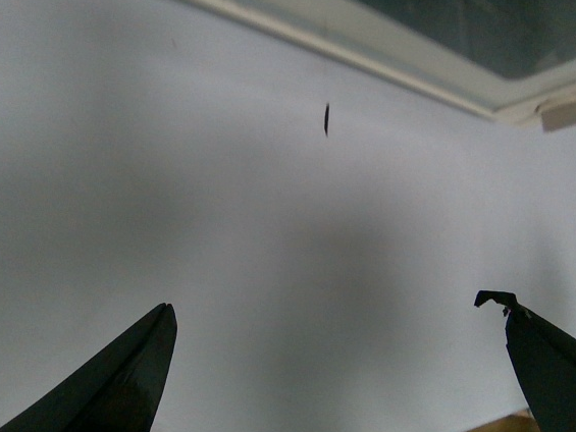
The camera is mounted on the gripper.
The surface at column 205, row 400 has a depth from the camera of 20.3 cm.
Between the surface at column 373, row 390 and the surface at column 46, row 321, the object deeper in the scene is the surface at column 373, row 390.
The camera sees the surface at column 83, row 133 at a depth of 19.8 cm.
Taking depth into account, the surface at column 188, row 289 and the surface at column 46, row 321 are 6.2 cm apart.
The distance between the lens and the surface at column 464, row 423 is 30.5 cm.
